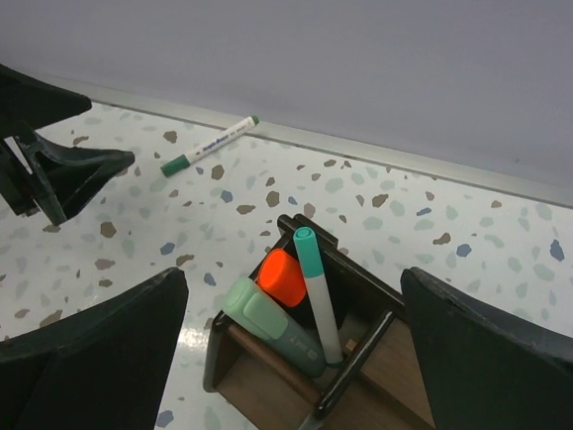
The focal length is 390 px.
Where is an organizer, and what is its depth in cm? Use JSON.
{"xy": [365, 411], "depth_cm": 24.3}
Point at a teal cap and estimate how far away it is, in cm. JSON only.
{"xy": [304, 238], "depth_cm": 21.9}
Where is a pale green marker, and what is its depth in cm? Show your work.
Pixel: (251, 308)
Edges: (265, 341), (288, 316)
Span in the image = √((288 − 265)² + (341 − 316)²) = 34 px
Actual span ≈ 2.0 cm
Depth = focal length × actual span ÷ span in the image = 390 × 2.0 ÷ 34 = 22.9 cm
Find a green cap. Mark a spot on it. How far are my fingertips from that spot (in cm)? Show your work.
Where the fingertips would meet: at (292, 276), depth ≈ 14.9 cm
Green cap: at (179, 163), depth ≈ 42.8 cm
Ahead = object depth − fingertip depth = 42.8 − 14.9 = 27.9 cm
Right of the fingertips ≈ -12.7 cm
Down from the fingertips ≈ -9.0 cm
Straight-line distance = √(ahead² + right² + down²) = √(27.9² + (-12.7)² + (-9.0)²) = 31.9 cm
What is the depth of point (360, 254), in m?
0.384
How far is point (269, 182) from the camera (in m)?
0.422
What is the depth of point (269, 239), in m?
0.395
